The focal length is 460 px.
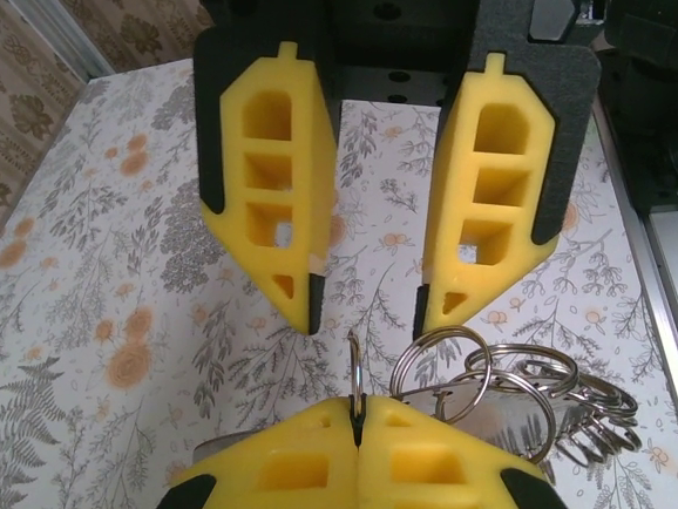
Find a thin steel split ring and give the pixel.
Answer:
[354,370]

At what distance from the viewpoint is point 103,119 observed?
67.1 cm

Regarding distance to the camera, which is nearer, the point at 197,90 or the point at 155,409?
the point at 197,90

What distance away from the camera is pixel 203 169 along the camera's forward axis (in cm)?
10.3

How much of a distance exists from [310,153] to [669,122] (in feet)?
1.276

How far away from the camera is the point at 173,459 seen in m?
0.363

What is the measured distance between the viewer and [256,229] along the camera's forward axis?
4.34 inches

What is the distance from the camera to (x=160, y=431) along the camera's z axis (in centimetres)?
37.9

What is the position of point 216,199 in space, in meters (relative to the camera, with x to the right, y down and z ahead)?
(-0.028, -0.012, 0.104)

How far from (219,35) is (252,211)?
0.126 feet

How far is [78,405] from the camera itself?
0.416 m

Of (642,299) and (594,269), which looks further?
(594,269)

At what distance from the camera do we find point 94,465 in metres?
0.380

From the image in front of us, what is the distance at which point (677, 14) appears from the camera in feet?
0.952

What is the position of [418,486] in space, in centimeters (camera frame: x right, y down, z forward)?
(1.1, 3.1, 6.1)

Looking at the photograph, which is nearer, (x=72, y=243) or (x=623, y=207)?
(x=623, y=207)

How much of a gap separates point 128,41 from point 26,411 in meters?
0.597

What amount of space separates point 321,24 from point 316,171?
0.108 feet
